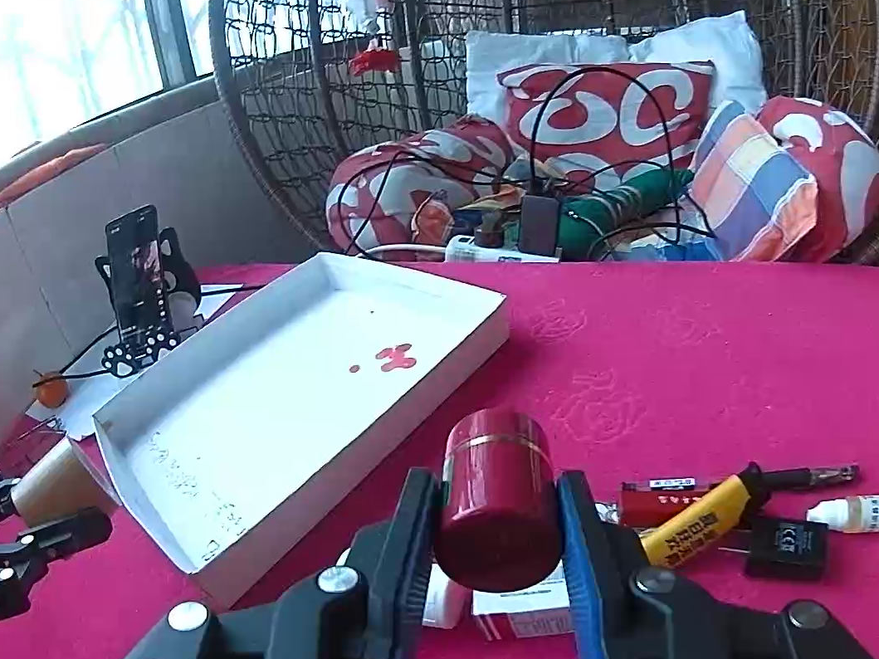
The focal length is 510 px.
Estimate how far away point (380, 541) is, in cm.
9.0
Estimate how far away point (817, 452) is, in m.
0.265
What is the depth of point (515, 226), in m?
0.566
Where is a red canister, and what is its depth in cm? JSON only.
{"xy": [499, 539], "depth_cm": 10.0}
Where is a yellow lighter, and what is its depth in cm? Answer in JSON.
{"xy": [697, 528], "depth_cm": 22.1}
